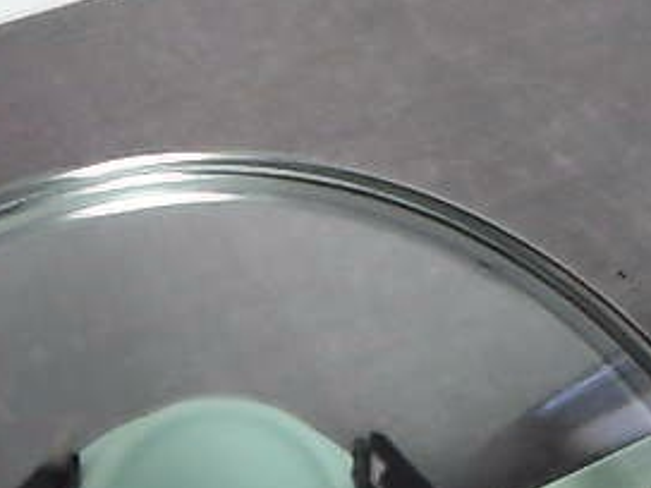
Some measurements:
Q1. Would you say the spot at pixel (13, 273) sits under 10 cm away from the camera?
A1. No.

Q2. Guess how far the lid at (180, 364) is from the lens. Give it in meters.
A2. Around 0.183 m.

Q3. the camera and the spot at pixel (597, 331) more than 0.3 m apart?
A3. No.

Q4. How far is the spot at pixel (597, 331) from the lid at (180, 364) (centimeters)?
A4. Around 6.7 cm.

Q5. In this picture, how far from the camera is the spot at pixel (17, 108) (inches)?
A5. Around 21.9 in.

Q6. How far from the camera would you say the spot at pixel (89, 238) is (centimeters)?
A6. Around 17.4 cm.

